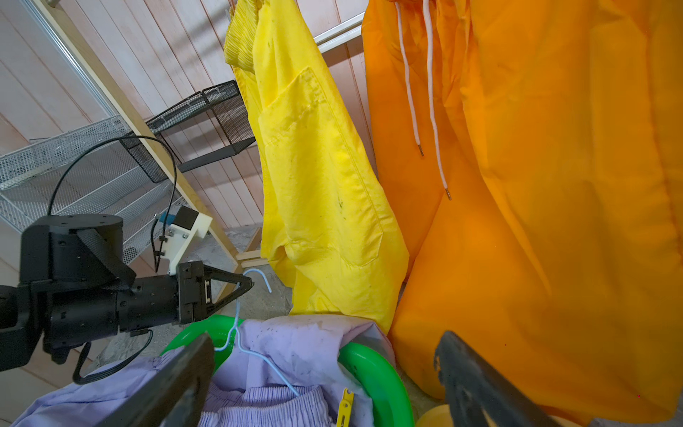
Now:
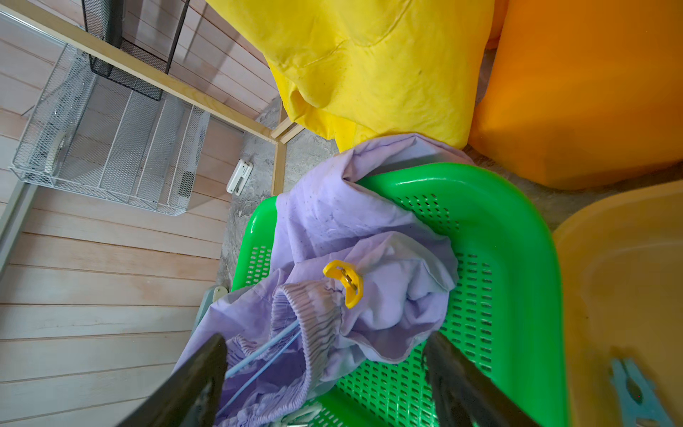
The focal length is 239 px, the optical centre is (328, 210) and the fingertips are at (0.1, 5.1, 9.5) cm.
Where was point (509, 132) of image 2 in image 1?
[406, 342]
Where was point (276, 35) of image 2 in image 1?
[302, 231]
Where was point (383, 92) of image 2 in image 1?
[348, 287]
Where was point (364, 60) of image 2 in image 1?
[343, 267]
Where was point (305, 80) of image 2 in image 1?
[300, 252]
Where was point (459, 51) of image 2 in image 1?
[390, 283]
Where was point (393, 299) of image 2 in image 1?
out of view
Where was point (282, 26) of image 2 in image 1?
[307, 229]
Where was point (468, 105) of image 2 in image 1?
[391, 311]
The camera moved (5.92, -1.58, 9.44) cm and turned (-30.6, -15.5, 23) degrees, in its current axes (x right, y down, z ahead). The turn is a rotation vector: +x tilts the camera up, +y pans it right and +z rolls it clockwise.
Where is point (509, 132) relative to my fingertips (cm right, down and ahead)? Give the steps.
In image 1: (406, 342)
Lens distortion: small, but non-square pixels can throw off triangulation
Depth ≈ 20.2 cm
Right of the camera ≈ 15.5 cm
Down from the camera ≈ -6.1 cm
Offset = (right, down, depth) - fingertips = (15.5, -6.1, 20.2) - (0.1, 5.1, 9.5) = (15.4, -11.2, 10.7) cm
Would closing now pinch that exact spot? no
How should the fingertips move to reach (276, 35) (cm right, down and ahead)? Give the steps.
In image 1: (302, 231)
Lens distortion: small
With the camera's turn undone = (302, 231) rotated by (30.6, 15.5, -23) degrees = (351, 94)
Disparity in x = 351 - 276 = 75 px
Pixels from centre = 351 - 328 = 23 px
Depth = (focal length · move right - pixels from centre · move ahead) / disparity = (239 · 5.92 - 23 · 9.44) / 75 = (1414.88 - 217.12) / 75 = 1197.76 / 75 = 16.0 cm
Right of the camera ≈ -3.4 cm
Down from the camera ≈ -11.0 cm
Offset = (right, down, depth) - fingertips = (-3.4, -11.0, 16.0) - (0.1, 5.1, 9.5) = (-3.5, -16.1, 6.5) cm
Would closing now pinch that exact spot? no
